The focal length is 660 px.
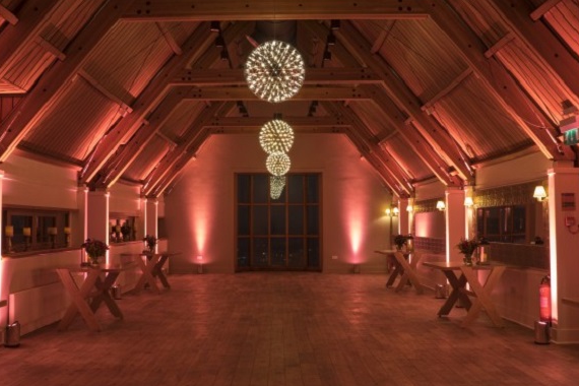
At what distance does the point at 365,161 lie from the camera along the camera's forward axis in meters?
18.1

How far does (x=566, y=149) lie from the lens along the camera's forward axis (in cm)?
788

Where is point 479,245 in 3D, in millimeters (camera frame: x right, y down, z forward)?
(2807, 770, 9868)

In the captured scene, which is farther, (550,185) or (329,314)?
(329,314)

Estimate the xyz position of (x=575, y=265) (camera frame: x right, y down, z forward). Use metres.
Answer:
(3.34, 0.85, 7.83)

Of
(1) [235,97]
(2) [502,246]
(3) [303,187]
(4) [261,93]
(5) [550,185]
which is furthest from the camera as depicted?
(3) [303,187]

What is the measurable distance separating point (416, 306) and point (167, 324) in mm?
4327

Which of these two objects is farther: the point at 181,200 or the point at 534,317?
the point at 181,200

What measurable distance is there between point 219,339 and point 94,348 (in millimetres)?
1450

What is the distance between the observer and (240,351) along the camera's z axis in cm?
726

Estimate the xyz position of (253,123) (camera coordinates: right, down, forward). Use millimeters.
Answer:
(-888, -1711, 16305)

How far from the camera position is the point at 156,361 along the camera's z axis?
6789mm

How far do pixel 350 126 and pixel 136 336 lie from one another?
944cm

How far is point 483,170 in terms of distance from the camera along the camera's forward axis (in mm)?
10894

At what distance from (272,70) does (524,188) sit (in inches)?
190

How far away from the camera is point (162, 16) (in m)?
7.65

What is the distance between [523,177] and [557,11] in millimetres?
3368

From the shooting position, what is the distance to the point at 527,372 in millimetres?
6298

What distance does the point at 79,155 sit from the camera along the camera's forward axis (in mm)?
10717

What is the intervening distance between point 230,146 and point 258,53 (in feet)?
40.2

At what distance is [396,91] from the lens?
1075 centimetres

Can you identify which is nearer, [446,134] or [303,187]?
[446,134]

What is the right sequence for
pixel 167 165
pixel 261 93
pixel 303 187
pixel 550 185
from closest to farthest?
pixel 261 93, pixel 550 185, pixel 167 165, pixel 303 187
